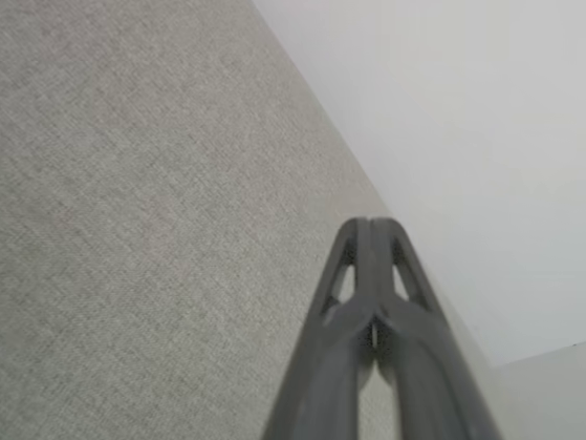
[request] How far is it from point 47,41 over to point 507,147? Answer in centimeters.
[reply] My estimate is 53.8 cm.
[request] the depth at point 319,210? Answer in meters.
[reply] I'd say 0.352 m.
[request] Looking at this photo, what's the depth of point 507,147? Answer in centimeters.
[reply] 61.5 cm from the camera.
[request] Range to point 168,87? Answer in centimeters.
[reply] Roughly 27.1 cm from the viewpoint.
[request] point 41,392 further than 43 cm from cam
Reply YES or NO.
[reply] NO
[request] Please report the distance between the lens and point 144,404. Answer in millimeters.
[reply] Roughly 203 mm.
